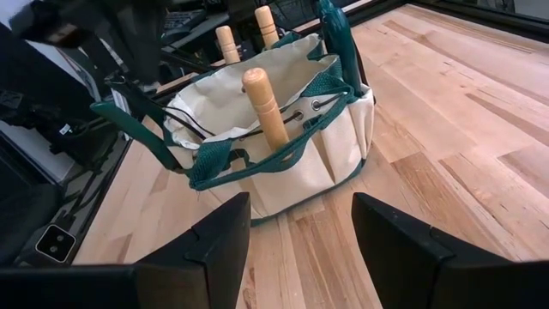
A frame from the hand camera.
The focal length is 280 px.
1. distance from camera to the bag @ (229,162)?
1: 41.9 cm
2: 73.9 cm
3: 23.7 cm
3: 23.7 cm
2. Can the hand, opened 40 cm, get around the bag @ (229,162)?
1: No
2: Yes
2: Yes
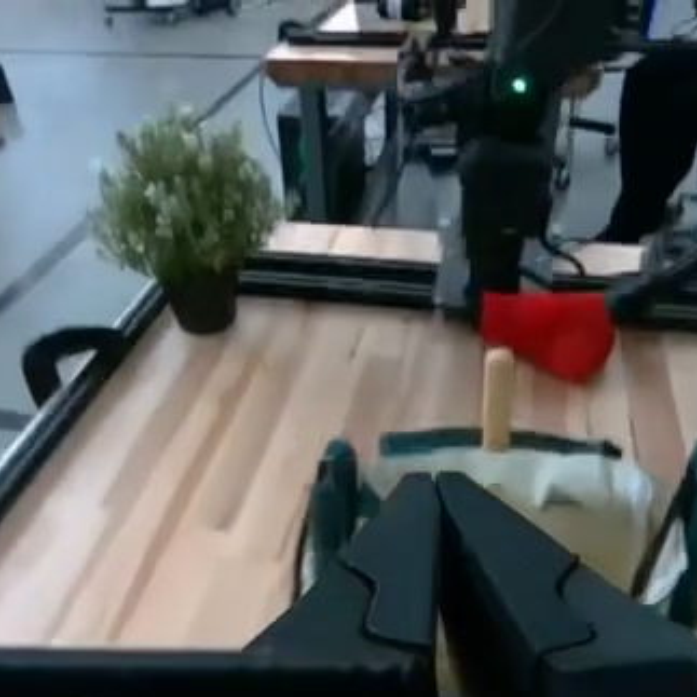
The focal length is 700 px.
3. distance from camera to the red glove @ (557,331)?
1: 129.7 cm
2: 67.0 cm
2: 67.0 cm
4. Can the hand, opened 5 cm, get around the red glove @ (557,331)?
1: Yes
2: No
2: No
